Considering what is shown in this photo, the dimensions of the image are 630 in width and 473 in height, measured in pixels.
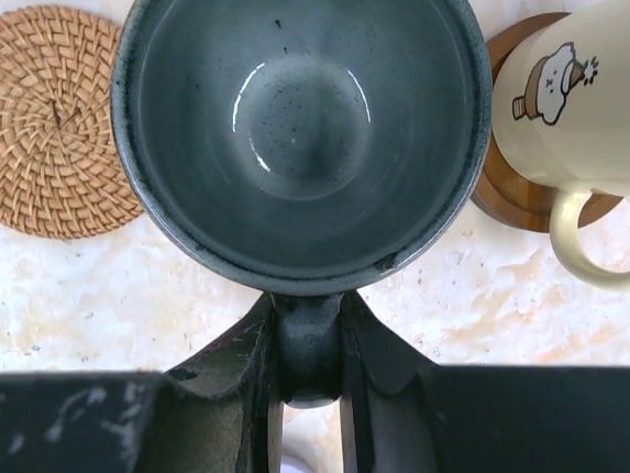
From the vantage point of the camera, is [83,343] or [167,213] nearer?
[167,213]

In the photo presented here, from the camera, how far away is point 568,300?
0.784 ft

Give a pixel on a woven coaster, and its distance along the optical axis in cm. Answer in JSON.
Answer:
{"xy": [46, 124], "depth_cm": 18.8}

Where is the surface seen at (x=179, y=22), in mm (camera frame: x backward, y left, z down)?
(-97, 30, -48)

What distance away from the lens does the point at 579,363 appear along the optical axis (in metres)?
0.24

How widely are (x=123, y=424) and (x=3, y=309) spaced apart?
0.21 meters

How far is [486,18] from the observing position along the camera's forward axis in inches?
8.37

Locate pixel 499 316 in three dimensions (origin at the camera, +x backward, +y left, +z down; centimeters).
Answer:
(-23.4, -10.2, 4.4)

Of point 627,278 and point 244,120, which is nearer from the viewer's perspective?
point 244,120

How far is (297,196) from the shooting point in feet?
0.41

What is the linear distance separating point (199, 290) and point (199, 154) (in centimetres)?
11.4

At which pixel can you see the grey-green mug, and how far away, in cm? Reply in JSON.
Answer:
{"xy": [301, 119], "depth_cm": 12.5}

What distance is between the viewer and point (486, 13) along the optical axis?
8.36 inches

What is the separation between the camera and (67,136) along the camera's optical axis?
19.0 cm

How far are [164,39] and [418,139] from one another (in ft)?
0.22

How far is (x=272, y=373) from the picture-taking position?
0.243 ft

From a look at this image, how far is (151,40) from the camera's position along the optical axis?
91mm

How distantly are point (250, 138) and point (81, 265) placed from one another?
0.417 feet

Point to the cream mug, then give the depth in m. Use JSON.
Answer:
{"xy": [601, 119], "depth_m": 0.139}

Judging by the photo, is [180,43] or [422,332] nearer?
[180,43]
